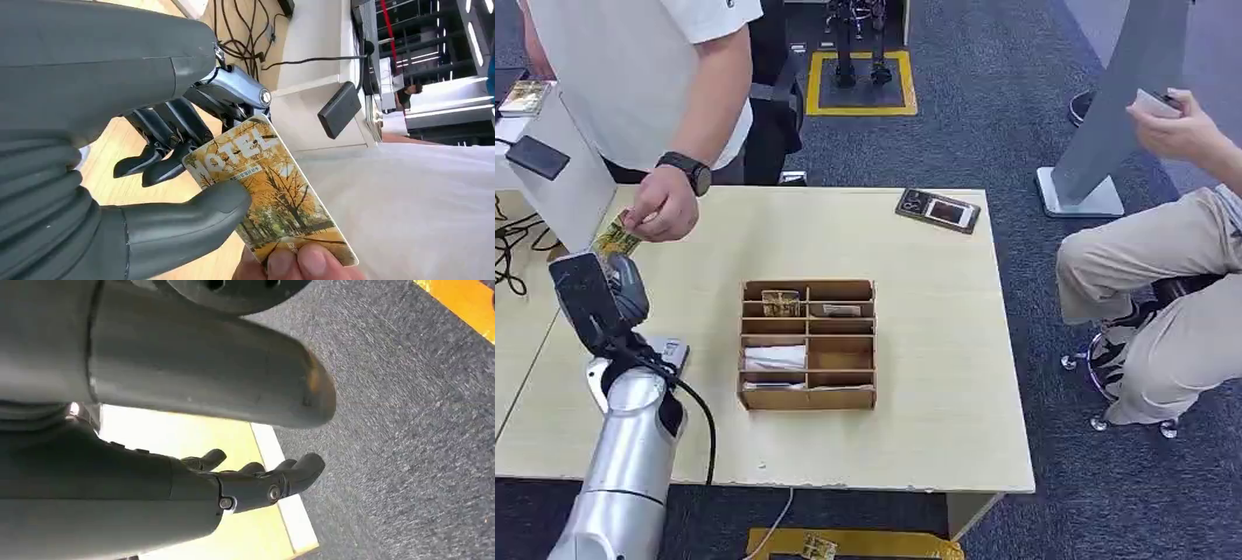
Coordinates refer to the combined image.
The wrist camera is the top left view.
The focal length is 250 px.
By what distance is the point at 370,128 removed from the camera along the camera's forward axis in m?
0.48

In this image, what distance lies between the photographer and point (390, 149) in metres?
0.53

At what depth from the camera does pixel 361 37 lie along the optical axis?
0.45 meters

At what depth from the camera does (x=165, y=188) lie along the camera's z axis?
393mm

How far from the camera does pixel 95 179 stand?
0.31 metres

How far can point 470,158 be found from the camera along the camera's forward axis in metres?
0.48

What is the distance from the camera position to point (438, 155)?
0.49 m

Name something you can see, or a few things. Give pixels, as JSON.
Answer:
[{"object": "hotel card", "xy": [265, 192]}]

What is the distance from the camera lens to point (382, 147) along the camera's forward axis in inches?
21.25
